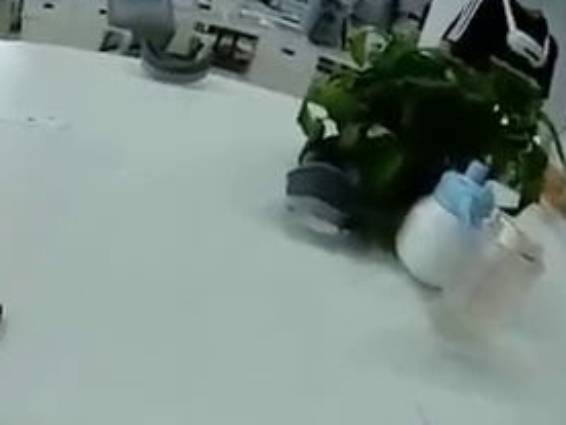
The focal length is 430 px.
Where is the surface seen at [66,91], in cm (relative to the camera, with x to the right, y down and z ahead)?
(-39.2, -24.5, 72.7)

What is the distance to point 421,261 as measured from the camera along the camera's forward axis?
1.682 feet

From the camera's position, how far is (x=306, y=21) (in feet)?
10.407

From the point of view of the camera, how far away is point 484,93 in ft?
1.752

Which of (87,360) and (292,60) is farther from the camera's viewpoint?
(292,60)

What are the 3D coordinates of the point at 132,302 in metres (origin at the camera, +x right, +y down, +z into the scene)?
(-0.123, 0.073, 0.334)

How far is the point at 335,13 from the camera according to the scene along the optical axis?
315.4 centimetres

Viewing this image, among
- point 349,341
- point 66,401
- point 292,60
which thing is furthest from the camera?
point 292,60

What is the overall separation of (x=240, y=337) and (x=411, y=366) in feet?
0.581

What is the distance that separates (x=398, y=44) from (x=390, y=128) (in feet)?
0.455

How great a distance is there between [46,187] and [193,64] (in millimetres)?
622

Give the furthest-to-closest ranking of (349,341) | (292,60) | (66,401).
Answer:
(292,60)
(349,341)
(66,401)

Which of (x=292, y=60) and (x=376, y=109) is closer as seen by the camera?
(x=376, y=109)

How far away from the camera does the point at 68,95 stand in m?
0.710

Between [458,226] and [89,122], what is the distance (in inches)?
21.59

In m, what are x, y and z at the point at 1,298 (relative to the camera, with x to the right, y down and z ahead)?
(-0.219, 0.063, 0.282)

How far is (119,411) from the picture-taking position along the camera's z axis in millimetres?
245

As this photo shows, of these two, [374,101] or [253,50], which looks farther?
[253,50]

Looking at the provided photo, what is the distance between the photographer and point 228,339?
33.9cm

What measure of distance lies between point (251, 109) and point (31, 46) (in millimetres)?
659

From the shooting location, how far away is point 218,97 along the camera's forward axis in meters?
0.951

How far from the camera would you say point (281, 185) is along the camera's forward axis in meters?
0.636

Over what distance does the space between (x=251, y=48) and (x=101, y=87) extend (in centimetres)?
213.6
